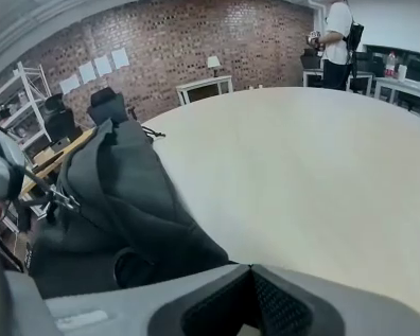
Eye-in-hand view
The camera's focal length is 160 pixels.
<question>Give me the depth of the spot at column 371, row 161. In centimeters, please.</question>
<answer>Around 16.8 centimeters</answer>
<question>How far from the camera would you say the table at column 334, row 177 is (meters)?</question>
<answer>Around 0.171 meters</answer>
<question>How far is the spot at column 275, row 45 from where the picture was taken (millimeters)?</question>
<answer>Around 2985 millimeters</answer>
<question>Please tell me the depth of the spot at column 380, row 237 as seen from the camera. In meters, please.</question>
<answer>Around 0.089 meters</answer>
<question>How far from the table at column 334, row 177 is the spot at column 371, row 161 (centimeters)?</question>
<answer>Around 8.5 centimeters</answer>
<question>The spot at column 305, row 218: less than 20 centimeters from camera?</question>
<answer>Yes</answer>
